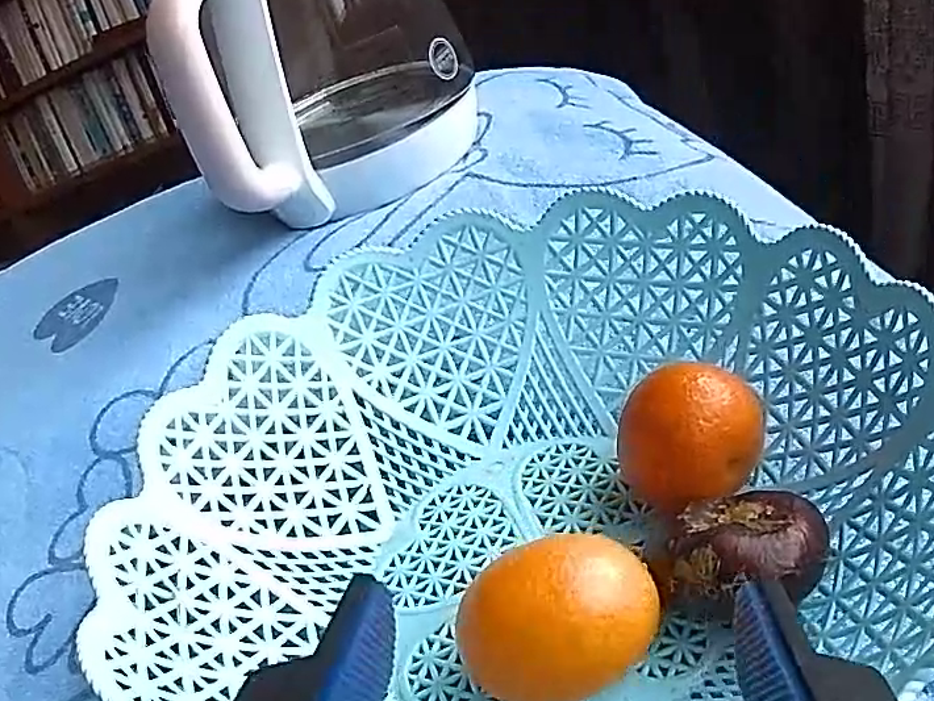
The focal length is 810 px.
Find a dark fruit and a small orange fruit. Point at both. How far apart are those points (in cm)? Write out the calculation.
Dark fruit: at (714, 547), depth ≈ 16.6 cm
Small orange fruit: at (554, 618), depth ≈ 15.4 cm
Gap across the image ≈ 3.6 cm
Depth gap = 16.6 - 15.4 = 1.2 cm
Distance = √(gap across the image² + depth gap²) = √(3.6² + 1.2²) = 3.8 cm
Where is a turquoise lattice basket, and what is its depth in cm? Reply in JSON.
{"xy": [422, 422], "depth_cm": 25.5}
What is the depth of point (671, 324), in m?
0.247
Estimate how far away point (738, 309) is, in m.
0.233
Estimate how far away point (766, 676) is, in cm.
9.8
